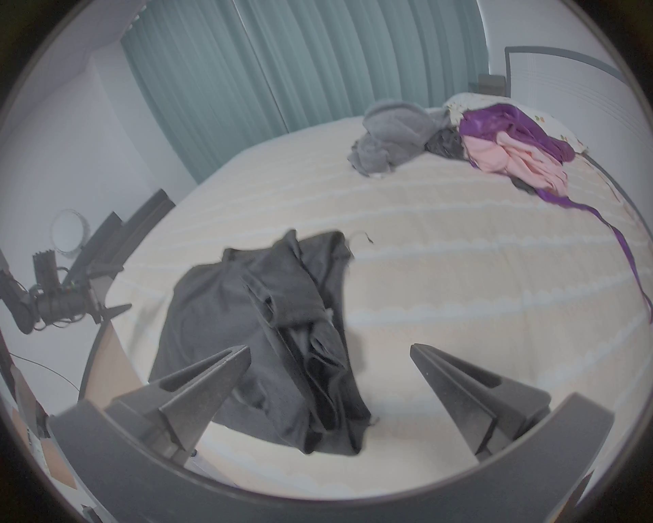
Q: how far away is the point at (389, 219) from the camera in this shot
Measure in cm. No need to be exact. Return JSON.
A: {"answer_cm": 23}
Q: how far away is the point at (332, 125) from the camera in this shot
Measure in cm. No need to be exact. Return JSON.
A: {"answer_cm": 86}
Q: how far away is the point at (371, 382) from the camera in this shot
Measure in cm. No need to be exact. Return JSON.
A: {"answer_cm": 12}
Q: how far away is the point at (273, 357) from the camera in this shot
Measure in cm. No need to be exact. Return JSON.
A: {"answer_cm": 14}
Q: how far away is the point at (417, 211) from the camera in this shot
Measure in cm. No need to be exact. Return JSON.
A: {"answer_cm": 23}
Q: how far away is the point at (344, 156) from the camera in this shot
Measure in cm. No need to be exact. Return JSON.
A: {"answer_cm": 43}
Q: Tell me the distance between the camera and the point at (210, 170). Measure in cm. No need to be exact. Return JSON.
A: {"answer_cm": 184}
